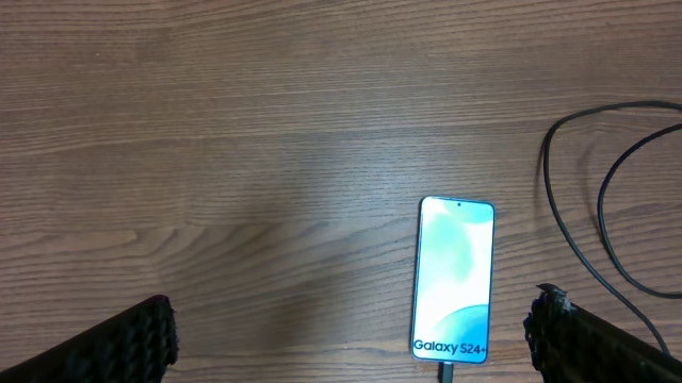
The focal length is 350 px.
Q: Still short of the phone after the jaws advance 10 cm straight ahead?
A: yes
Q: How much lateral travel brings the tool tip in line with the phone? Tell me briefly.
A: Just about 11.0 cm to the right.
